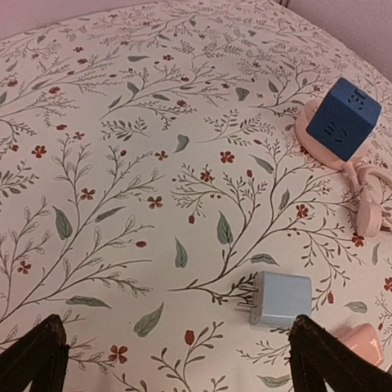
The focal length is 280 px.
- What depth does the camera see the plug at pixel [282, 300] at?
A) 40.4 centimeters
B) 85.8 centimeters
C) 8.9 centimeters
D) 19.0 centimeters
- D) 19.0 centimeters
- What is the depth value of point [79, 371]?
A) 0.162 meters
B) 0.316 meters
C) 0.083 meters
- A) 0.162 meters
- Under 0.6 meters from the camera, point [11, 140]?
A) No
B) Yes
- B) Yes
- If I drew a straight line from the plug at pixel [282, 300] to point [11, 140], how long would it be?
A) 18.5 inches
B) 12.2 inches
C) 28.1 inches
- B) 12.2 inches
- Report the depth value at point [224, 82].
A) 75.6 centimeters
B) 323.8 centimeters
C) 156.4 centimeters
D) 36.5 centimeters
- D) 36.5 centimeters
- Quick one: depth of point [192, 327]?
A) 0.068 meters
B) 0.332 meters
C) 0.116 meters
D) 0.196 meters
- D) 0.196 meters
